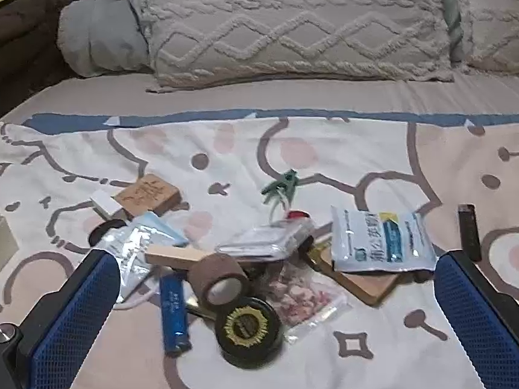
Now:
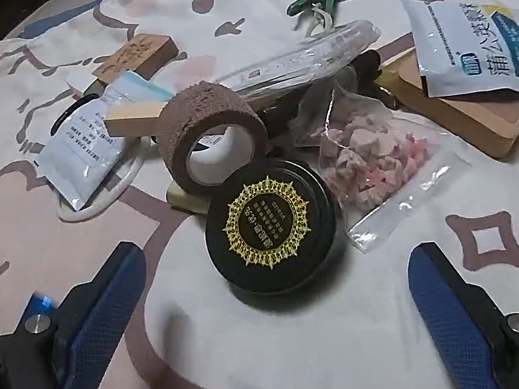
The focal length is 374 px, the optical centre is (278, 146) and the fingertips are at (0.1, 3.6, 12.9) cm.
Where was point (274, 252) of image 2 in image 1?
[249, 340]
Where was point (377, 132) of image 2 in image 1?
[304, 287]
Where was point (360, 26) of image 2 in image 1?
[305, 226]
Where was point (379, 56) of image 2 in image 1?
[313, 238]
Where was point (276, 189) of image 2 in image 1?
[252, 312]
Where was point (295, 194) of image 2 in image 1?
[261, 315]
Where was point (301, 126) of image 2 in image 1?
[265, 279]
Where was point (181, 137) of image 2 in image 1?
[208, 283]
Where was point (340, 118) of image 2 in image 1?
[286, 277]
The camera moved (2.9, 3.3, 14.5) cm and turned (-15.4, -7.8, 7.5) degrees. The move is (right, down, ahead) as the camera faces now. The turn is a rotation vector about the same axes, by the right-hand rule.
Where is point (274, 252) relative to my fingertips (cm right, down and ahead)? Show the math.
In image 1: (249, 340)
Lens distortion: large, but it has little effect on this depth
Corrected for the turn = (249, 340) rotated by (15.4, 7.8, -7.5) degrees = (318, 225)
Parallax in x = 318 - 274 = 44 px
Pixels from centre = 318 - 278 = 40 px
Depth = (focal length · move right - pixels from centre · move ahead) / parallax = (374 · 2.9 - 40 · 14.5) / 44 = (1084.6 - 580) / 44 = 504.6 / 44 = 11.5 cm
Right of the camera = (x - centre x) · depth / focal length = (274 - 278) · 11.5 / 374 = -0.1 cm
Down from the camera = (y - centre y) · depth / focal length = (252 - 146) · 11.5 / 374 = 3.3 cm
From the fingertips = (right, down, depth) - fingertips = (-0.1, 3.3, 11.5) - (0.1, 3.6, 12.9) = (-0.2, -0.3, -1.4) cm
Is that point where the fingertips would close? yes
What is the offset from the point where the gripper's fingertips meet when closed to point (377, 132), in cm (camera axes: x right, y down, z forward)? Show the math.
In image 1: (304, 287)
Lens distortion: too large to triangulate
Depth by eye ≈ 14.3 cm
Right of the camera = (x - centre x) · depth / focal length = (377 - 278) · 14.3 / 374 = 3.8 cm
Down from the camera = (y - centre y) · depth / focal length = (132 - 146) · 14.3 / 374 = -0.5 cm
From the fingertips = (right, down, depth) - fingertips = (3.8, -0.5, 14.3) - (0.1, 3.6, 12.9) = (3.7, -4.1, 1.4) cm
Is that point where the fingertips would close? no
